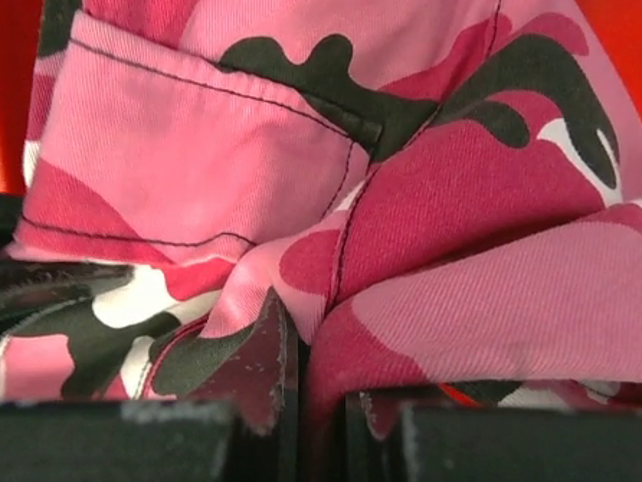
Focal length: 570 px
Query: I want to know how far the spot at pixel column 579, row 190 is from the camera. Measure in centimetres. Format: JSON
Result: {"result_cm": 11.9}
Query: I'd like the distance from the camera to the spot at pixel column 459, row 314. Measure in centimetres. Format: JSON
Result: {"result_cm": 8.8}
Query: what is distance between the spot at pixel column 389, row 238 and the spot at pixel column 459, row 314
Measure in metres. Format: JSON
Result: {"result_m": 0.028}
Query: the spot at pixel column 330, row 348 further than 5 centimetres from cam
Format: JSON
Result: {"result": true}
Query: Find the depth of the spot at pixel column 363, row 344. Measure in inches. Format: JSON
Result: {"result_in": 3.4}
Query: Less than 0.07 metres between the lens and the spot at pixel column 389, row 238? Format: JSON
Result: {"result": false}
